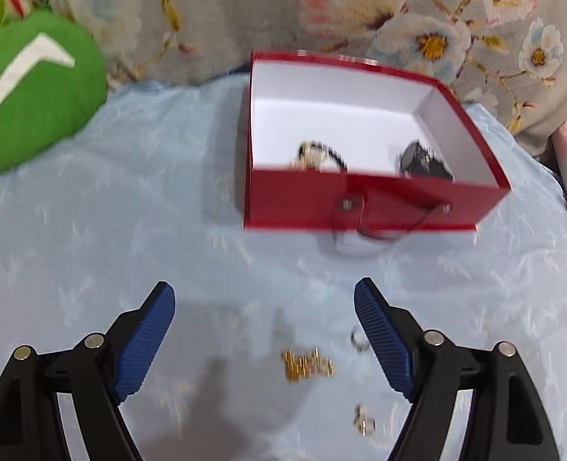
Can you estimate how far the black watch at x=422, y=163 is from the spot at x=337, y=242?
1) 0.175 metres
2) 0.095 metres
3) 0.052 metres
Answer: 1)
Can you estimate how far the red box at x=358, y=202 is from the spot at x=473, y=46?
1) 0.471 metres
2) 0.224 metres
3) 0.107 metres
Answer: 1)
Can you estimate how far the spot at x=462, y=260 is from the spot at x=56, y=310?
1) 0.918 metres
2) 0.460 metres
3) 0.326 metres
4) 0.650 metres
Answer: 2)
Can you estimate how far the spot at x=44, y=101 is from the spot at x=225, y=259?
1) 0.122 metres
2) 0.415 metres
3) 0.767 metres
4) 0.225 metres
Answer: 2)
